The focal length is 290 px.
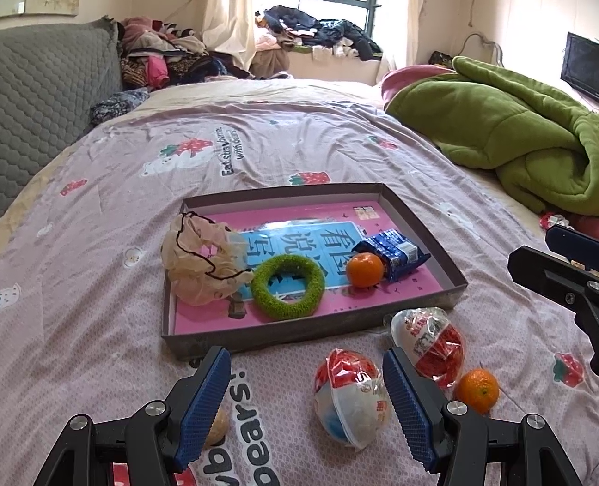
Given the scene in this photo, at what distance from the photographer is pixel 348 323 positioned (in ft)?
0.783

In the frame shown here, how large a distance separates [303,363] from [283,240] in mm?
164

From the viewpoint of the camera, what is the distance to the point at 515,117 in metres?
0.496

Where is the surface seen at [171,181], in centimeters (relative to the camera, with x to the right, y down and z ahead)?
(-22.2, -11.2, 45.5)

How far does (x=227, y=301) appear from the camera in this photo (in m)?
0.269

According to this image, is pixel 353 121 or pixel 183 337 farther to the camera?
pixel 353 121

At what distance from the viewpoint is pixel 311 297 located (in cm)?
25.3

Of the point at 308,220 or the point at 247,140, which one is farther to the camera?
the point at 247,140

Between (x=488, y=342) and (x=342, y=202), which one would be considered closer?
(x=488, y=342)

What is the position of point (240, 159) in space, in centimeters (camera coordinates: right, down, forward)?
(-11.2, -16.2, 52.4)

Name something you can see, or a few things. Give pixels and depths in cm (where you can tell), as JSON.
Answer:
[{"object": "shallow grey cardboard tray", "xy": [425, 237], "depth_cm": 33.5}, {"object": "blue snack packet", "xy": [390, 249], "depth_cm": 29.9}, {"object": "mandarin", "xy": [365, 270], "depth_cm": 27.6}, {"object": "beige mesh scrunchie", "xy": [201, 261]}, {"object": "walnut", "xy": [218, 424]}, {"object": "lilac strawberry-print sheet", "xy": [97, 256], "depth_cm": 30.4}]

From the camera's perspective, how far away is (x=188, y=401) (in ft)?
0.243

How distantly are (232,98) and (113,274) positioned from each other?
989 mm

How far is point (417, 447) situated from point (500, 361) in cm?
23.2

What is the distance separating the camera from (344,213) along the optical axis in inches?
15.77

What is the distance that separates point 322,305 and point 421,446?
8.18 inches

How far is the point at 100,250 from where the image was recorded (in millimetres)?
312

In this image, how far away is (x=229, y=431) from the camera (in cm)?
17.1
